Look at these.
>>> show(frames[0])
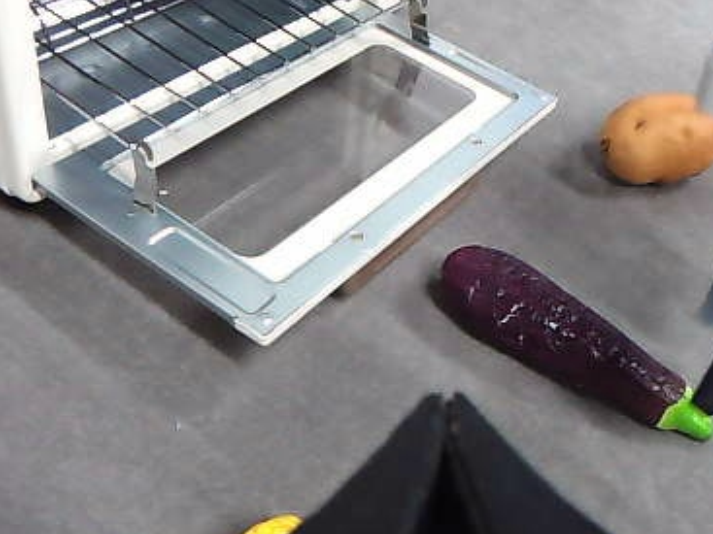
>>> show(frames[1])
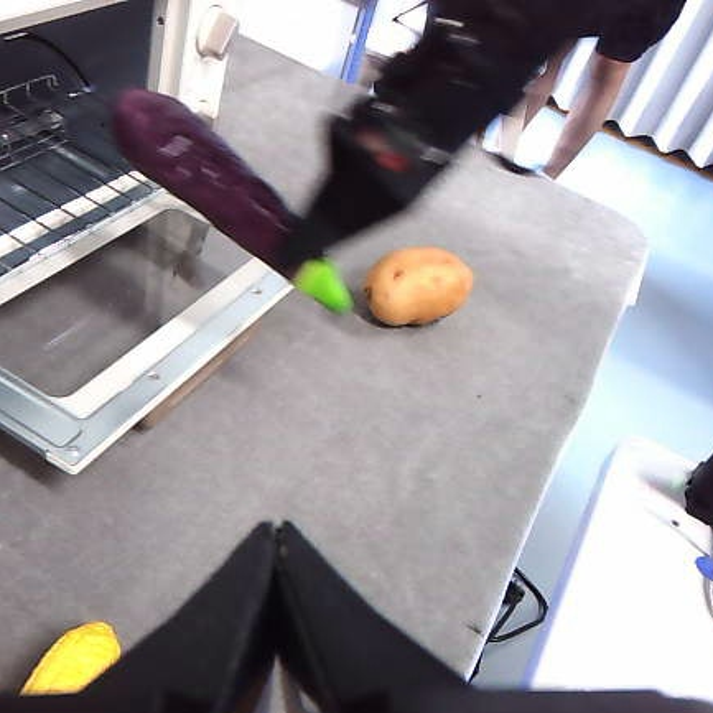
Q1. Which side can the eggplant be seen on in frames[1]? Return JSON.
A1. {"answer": "left"}

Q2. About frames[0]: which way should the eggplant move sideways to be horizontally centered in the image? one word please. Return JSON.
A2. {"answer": "left"}

